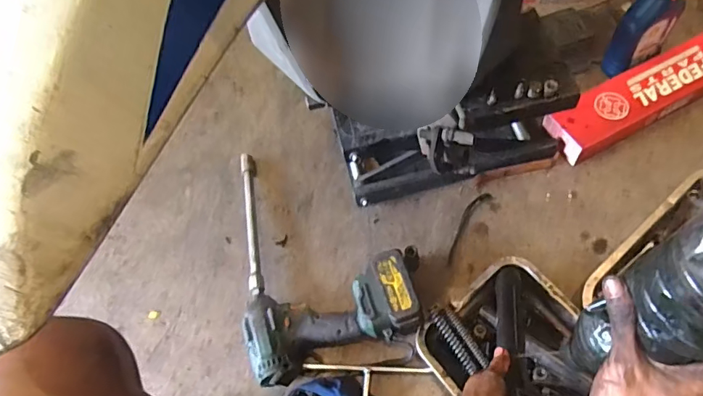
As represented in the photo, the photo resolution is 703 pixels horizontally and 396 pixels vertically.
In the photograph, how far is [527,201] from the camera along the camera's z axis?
819 mm

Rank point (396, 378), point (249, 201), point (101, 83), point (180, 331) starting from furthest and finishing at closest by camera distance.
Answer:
1. point (249, 201)
2. point (180, 331)
3. point (396, 378)
4. point (101, 83)

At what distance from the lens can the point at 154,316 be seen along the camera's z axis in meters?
0.814

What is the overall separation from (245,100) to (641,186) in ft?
2.574

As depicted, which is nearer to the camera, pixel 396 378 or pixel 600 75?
pixel 396 378

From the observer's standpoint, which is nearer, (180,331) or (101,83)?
(101,83)

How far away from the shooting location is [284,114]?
3.295 feet

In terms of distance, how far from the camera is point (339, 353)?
0.729 metres

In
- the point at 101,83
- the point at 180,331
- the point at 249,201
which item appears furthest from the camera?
the point at 249,201

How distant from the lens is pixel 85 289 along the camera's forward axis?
84.6 centimetres

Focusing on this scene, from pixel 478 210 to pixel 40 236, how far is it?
70.5 cm

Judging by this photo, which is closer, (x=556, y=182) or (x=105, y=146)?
(x=105, y=146)

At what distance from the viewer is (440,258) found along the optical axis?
79.1cm

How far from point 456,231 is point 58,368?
615 mm

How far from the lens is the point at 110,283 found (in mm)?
856

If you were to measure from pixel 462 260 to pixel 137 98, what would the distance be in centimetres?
63.9

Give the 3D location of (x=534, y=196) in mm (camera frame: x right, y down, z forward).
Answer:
(328, -3, 823)

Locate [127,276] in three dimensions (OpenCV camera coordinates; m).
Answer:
(-0.365, 0.134, 0.862)

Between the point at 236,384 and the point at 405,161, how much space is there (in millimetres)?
447

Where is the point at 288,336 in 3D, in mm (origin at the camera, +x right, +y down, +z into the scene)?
(-86, 198, 697)

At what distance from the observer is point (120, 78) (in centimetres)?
21.0

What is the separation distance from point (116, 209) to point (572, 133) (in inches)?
30.79

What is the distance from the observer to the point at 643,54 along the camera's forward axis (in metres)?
0.888
